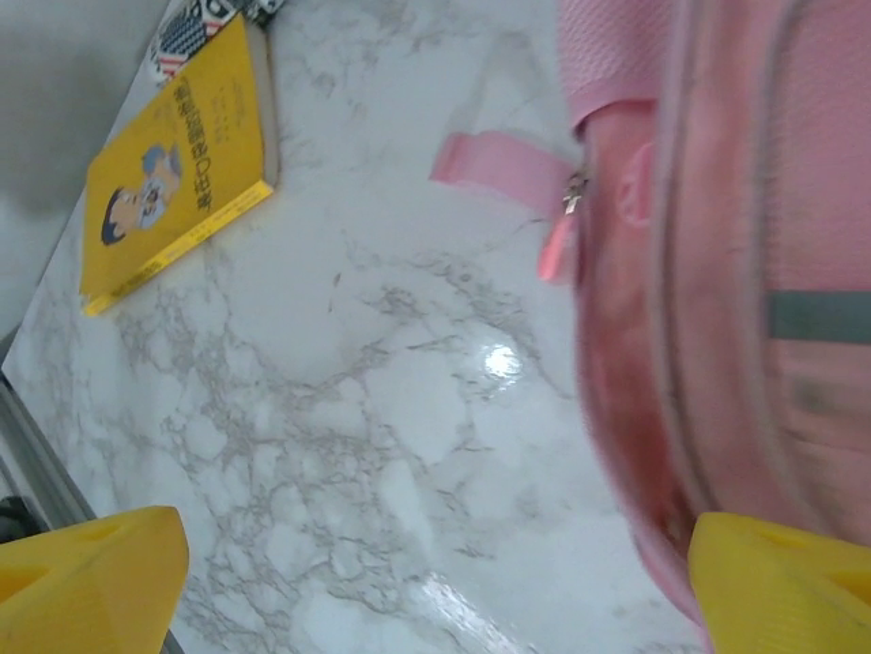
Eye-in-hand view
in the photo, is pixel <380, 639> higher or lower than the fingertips Lower
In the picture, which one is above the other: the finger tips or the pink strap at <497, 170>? The pink strap at <497, 170>
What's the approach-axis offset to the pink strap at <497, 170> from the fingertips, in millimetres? 178 millimetres
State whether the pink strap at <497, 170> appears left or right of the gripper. Right
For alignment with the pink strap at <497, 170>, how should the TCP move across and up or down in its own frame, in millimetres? Right: 25 millimetres and up: 37 millimetres
